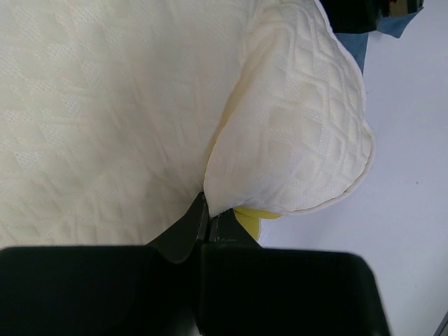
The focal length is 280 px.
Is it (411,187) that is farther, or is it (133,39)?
(411,187)

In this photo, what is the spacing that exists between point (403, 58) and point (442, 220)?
0.179 meters

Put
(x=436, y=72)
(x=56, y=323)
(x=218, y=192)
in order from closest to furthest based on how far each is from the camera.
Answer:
1. (x=56, y=323)
2. (x=218, y=192)
3. (x=436, y=72)

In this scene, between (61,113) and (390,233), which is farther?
(390,233)

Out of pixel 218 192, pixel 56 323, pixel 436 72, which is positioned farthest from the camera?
pixel 436 72

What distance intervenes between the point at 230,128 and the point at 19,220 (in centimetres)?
11.3

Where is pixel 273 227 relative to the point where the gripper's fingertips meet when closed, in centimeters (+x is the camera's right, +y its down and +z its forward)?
(4.9, 3.3, 9.2)

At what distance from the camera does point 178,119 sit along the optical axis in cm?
13.9

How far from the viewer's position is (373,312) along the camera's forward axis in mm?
29

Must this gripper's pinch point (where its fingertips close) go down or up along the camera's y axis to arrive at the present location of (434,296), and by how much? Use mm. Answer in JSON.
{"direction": "down", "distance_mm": 125}

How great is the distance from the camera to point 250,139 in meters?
0.119

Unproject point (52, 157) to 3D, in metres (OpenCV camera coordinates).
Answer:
(-0.083, -0.006, 0.132)

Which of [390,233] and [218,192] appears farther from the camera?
[390,233]

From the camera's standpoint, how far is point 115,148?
139mm

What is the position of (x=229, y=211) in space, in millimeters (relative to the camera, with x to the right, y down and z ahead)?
(3, 17, 116)

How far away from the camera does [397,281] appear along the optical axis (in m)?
0.290

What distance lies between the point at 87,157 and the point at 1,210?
0.046 meters

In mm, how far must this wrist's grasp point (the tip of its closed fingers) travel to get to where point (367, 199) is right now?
187

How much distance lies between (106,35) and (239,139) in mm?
84

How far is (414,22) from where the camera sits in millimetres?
257

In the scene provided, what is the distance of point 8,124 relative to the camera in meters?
0.129

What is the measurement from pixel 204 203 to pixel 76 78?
8.6 cm

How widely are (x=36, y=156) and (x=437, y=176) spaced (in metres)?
0.353

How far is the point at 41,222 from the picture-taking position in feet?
0.448

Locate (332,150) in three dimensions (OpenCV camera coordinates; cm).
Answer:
(5.2, -0.9, 13.0)

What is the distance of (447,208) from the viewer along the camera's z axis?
0.297 m

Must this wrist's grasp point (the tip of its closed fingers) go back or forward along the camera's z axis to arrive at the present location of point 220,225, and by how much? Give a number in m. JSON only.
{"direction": "back", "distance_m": 0.052}
